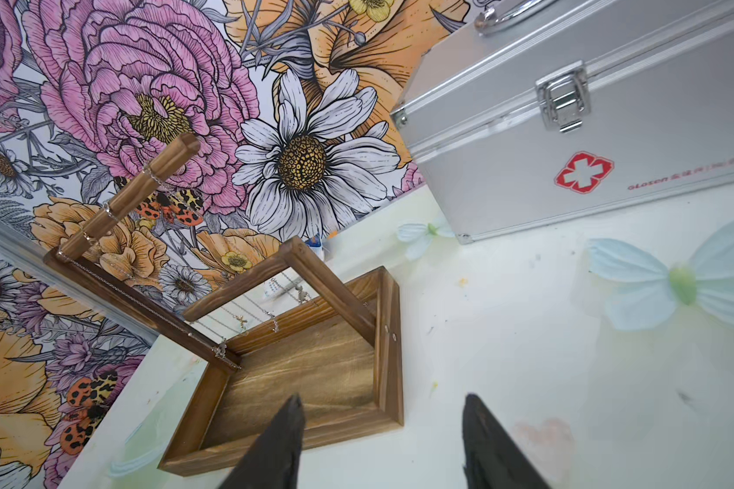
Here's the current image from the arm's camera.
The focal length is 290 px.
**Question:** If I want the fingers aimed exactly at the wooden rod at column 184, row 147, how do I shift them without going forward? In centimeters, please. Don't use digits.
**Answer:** sixteen centimetres to the left, four centimetres up

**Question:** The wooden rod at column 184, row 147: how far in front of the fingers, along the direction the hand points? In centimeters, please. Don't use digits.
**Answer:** eighteen centimetres

